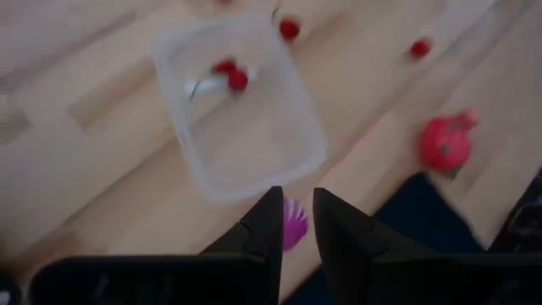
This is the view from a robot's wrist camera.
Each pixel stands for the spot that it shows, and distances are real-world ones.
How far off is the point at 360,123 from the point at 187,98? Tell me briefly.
I'd say 20.3cm.
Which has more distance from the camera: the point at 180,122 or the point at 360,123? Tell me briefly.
The point at 360,123 sits farther back.
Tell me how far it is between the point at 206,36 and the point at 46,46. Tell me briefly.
Roughly 16.3cm in a straight line.
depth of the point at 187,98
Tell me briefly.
It's 29.6cm away.
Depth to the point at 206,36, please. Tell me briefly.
It's 32.1cm away.
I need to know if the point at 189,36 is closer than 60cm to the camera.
Yes.
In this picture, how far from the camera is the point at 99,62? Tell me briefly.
Roughly 28.7cm from the viewpoint.
